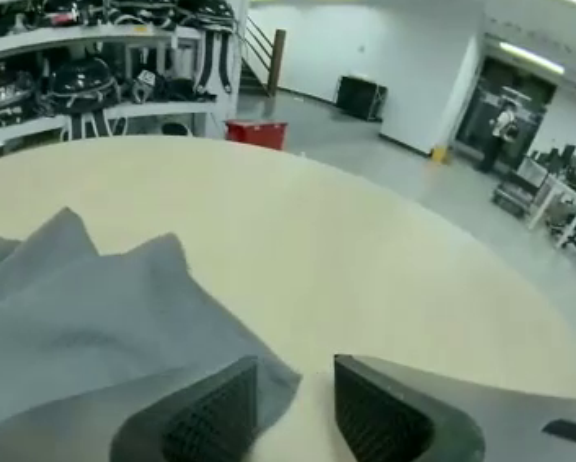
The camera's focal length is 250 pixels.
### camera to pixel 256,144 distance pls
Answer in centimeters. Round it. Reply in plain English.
In camera coordinates, pixel 256,144 has a depth of 143 centimeters.

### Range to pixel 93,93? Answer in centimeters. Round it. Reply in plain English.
Seen from the camera, pixel 93,93 lies at a depth of 85 centimeters.

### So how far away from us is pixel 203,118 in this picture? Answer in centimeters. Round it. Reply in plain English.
Pixel 203,118 appears at a camera distance of 184 centimeters.

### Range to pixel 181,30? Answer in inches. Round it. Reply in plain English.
The range from the camera to pixel 181,30 is 39 inches.

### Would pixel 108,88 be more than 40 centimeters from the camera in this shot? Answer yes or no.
yes

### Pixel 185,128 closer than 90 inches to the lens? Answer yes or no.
yes

